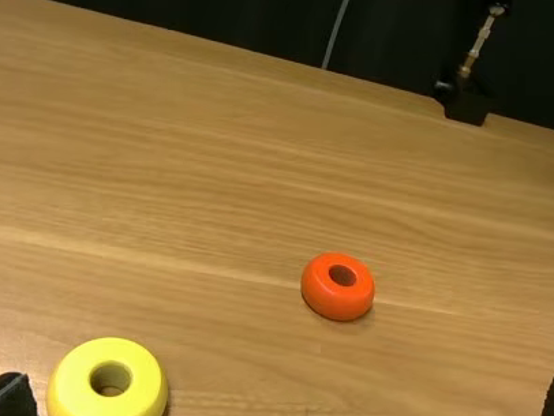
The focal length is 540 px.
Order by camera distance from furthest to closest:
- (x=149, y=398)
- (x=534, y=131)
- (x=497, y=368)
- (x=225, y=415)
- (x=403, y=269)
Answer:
(x=534, y=131) > (x=403, y=269) > (x=497, y=368) > (x=225, y=415) > (x=149, y=398)

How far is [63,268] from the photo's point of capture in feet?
0.934

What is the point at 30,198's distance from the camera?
1.051 ft

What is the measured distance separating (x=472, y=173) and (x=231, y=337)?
323 mm

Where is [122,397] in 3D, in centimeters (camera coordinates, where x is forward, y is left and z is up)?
(21.3, 6.2, -7.7)

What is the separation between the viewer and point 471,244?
0.406 m

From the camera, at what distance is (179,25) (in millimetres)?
659

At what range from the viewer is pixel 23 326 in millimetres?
250

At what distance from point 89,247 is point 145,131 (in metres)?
0.136

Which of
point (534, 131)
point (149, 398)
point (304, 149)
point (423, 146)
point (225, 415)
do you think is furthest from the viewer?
point (534, 131)

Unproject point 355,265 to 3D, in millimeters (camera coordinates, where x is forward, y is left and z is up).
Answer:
(318, -47, -34)

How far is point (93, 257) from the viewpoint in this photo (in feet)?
0.972

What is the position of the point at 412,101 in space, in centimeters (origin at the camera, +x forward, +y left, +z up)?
(60.5, -15.3, 12.0)

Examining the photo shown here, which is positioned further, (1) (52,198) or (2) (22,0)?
(2) (22,0)

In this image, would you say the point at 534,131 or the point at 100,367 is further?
the point at 534,131

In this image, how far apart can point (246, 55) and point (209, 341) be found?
15.32 inches

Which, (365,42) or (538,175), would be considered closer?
(538,175)

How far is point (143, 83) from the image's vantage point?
1.544 feet

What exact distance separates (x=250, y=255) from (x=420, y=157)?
240mm

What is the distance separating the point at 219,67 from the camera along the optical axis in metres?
0.541

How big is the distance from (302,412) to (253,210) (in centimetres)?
15.4

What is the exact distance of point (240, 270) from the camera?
1.046 feet

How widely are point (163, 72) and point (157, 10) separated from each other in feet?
0.638
